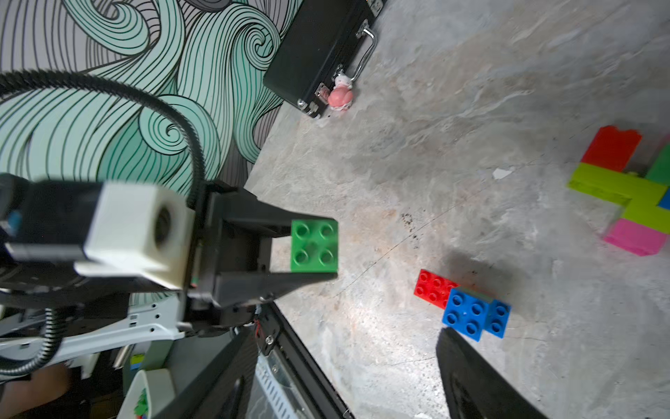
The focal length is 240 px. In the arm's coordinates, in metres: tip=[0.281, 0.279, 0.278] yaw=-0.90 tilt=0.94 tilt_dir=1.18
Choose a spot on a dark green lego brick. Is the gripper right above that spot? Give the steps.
Dark green lego brick: pixel (312, 233)
Where the gripper would land: (448, 309)
Offset right in the image ~ -0.045 m
Offset up in the image ~ 0.052 m
Image right, in the arm's axes = (cos(yaw), sin(yaw)) = (cos(-0.90), sin(-0.90)) = (0.622, -0.783)
Image up, in the arm's axes = (-sin(yaw), cos(yaw)) = (0.783, 0.622)
Move = offset right * image right + offset up * image up = -0.045 * (0.622, -0.783) + 0.052 * (0.783, 0.622) = (0.013, 0.068) m
Goal = tip + move = (0.281, 0.279) + (0.013, 0.068) = (0.294, 0.347) m
Distance to move = sqrt(0.013**2 + 0.068**2) = 0.069 m
Lined up (within 0.02 m)? 0.069 >= 0.02, so no
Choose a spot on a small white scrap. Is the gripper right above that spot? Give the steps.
Small white scrap: pixel (499, 173)
Where the gripper would land: (448, 309)
Offset right in the image ~ 0.075 m
Offset up in the image ~ 0.161 m
Image right, in the arm's axes = (cos(yaw), sin(yaw)) = (cos(-0.90), sin(-0.90)) = (0.622, -0.783)
Image up, in the arm's axes = (-sin(yaw), cos(yaw)) = (0.783, 0.622)
Move = offset right * image right + offset up * image up = 0.075 * (0.622, -0.783) + 0.161 * (0.783, 0.622) = (0.173, 0.041) m
Goal = tip + move = (0.281, 0.279) + (0.173, 0.041) = (0.454, 0.320) m
Distance to move = sqrt(0.173**2 + 0.041**2) = 0.178 m
Lined up (within 0.02 m)? 0.178 >= 0.02, so no
